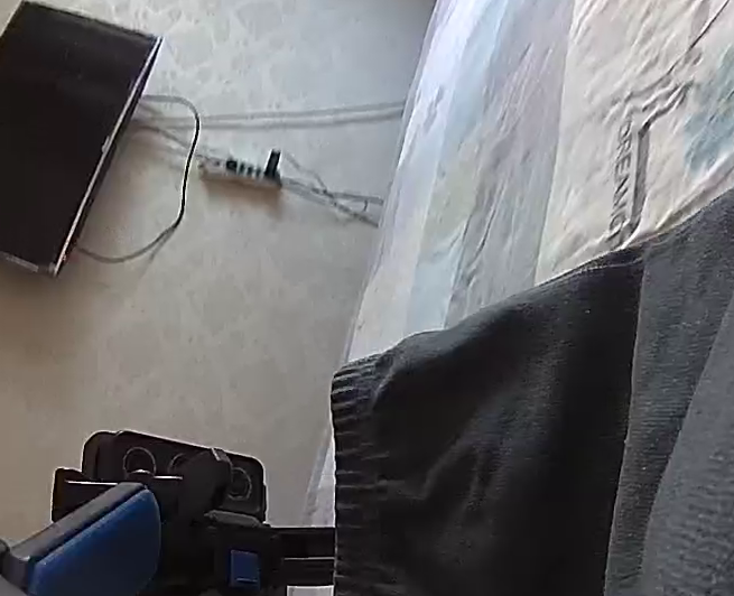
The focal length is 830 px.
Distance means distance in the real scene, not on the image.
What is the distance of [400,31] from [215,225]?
88.4cm

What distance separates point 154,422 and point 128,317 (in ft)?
0.883

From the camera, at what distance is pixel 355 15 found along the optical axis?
248.5 cm

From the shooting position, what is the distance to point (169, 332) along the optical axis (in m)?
2.011

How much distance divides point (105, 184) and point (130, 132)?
169 millimetres

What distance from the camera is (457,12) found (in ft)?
4.527

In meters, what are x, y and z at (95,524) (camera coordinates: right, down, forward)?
(-0.040, 0.033, 0.115)

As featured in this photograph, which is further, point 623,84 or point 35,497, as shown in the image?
point 35,497

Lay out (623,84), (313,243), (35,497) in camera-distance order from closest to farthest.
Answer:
1. (623,84)
2. (35,497)
3. (313,243)

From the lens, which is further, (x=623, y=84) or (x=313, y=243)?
(x=313, y=243)

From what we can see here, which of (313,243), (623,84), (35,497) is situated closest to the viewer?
(623,84)

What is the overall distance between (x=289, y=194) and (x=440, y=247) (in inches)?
52.61

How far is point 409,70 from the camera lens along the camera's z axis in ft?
8.046

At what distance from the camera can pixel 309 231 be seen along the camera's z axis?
7.172 feet

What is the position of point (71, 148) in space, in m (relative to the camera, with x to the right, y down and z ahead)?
(-0.749, -0.374, 1.987)

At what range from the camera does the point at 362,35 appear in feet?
8.077

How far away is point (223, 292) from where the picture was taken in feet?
6.817

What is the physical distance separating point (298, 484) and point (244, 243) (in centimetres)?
62.9

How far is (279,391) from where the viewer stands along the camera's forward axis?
202.3 cm

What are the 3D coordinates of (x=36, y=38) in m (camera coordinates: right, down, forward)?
(-0.917, -0.706, 2.087)

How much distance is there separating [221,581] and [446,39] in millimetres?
1241

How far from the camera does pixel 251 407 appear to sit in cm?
199.4
